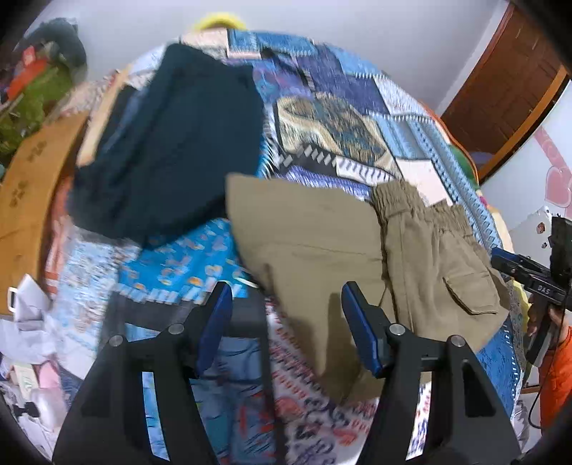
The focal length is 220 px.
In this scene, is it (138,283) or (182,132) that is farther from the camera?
(182,132)

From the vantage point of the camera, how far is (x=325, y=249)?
144 millimetres

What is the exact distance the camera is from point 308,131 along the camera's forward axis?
25.5 cm

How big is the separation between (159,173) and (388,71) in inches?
72.06

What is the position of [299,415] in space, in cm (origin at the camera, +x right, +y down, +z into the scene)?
(0.7, 10.5, 9.1)

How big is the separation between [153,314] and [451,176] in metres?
0.51

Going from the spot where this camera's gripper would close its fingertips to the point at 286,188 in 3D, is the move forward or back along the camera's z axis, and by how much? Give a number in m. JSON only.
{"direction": "forward", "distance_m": 0.039}

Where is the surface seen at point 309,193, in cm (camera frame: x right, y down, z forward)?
(1.7, -2.9, 16.8)

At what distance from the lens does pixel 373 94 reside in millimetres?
432

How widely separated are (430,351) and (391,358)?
0.058 ft

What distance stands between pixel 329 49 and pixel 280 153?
0.52 metres

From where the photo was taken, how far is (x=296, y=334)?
121 millimetres

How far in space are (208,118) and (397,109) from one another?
420mm

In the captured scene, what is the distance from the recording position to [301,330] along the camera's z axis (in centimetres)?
11.8

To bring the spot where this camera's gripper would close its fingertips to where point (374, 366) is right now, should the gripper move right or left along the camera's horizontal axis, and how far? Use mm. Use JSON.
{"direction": "right", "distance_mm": 32}

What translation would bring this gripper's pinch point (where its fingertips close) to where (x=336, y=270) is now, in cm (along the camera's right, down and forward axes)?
(3.3, -0.8, 1.1)

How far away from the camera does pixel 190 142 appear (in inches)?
9.75

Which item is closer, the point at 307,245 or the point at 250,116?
the point at 307,245

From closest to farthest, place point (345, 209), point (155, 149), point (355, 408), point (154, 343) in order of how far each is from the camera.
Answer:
point (154, 343) → point (355, 408) → point (345, 209) → point (155, 149)

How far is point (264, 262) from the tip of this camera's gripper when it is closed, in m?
0.02

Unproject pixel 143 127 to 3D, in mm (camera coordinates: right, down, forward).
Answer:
(-180, -129, 211)

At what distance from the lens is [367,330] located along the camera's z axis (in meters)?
0.08

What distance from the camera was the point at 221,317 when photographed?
0.304 feet

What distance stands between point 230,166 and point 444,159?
0.42 m

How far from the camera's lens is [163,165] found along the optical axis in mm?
225

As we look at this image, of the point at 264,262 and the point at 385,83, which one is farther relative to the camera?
the point at 385,83

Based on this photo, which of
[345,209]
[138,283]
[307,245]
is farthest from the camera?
[138,283]
